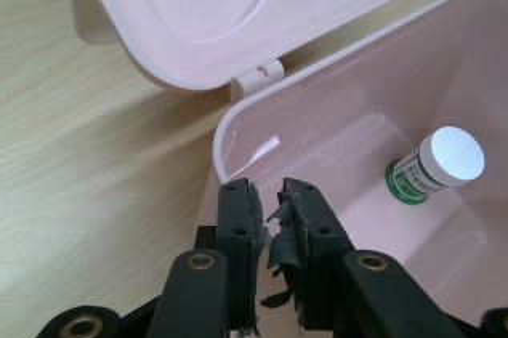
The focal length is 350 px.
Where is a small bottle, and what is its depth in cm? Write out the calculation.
Location: (446, 164)
Edge pixels: (421, 141), (443, 186)
Size in the image = √((443 - 421)² + (186 - 141)²) = 50 px
Physical size ≈ 3.3 cm
Depth = focal length · physical size / size in the image = 350 · 3.3 / 50 = 23.1 cm
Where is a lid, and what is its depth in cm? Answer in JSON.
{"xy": [242, 39], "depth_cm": 16.6}
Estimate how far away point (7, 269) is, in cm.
20.3
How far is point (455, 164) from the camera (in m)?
0.229
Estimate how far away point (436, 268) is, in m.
0.260
